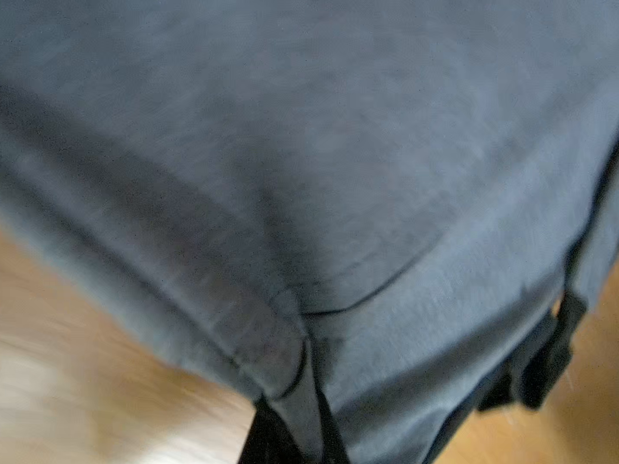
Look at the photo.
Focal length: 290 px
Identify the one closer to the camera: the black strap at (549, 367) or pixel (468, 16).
Pixel (468, 16).
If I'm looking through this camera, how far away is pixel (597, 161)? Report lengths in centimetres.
15.8 centimetres.
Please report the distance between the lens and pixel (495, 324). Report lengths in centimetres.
15.5 centimetres.
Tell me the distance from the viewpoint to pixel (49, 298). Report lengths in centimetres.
7.5 centimetres.
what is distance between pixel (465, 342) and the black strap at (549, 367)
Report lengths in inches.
3.5 inches.
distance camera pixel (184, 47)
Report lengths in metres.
0.083 metres.
